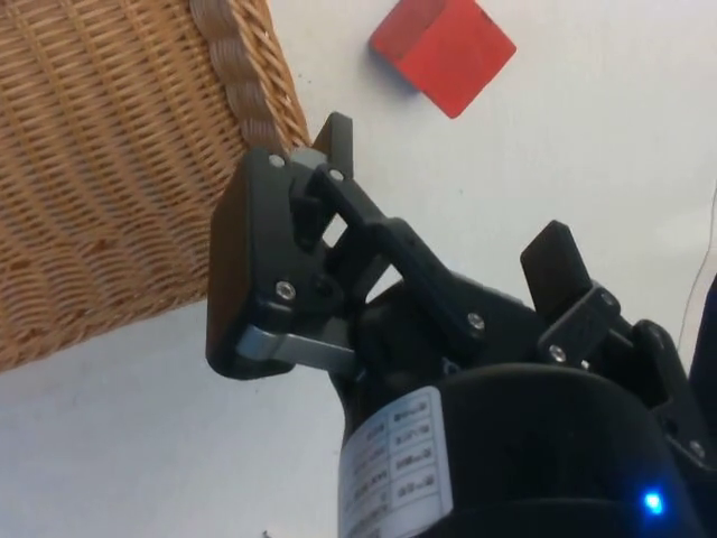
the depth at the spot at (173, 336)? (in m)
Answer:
Its depth is about 0.454m.
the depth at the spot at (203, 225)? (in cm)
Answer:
The camera is 38.6cm from the spot at (203, 225).
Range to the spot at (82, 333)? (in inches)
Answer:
Approximately 14.4in.
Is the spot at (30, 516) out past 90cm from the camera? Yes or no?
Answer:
no
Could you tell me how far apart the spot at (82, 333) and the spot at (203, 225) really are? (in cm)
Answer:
Somewhere around 8.6cm.
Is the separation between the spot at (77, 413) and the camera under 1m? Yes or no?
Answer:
yes
